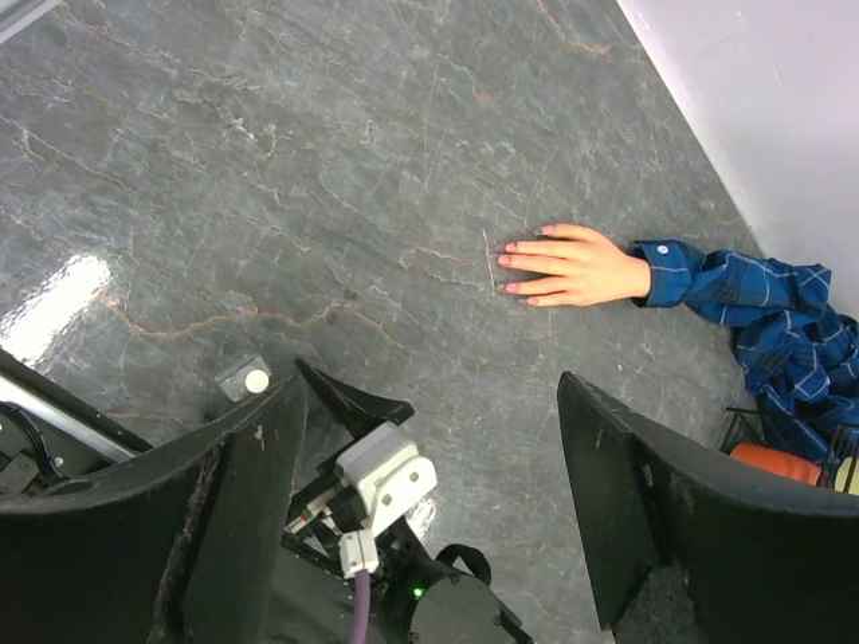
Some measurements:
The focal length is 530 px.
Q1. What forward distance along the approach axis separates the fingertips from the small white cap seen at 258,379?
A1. Still 11.7 cm.

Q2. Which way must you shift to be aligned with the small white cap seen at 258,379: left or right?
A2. The small white cap seen at 258,379? left.

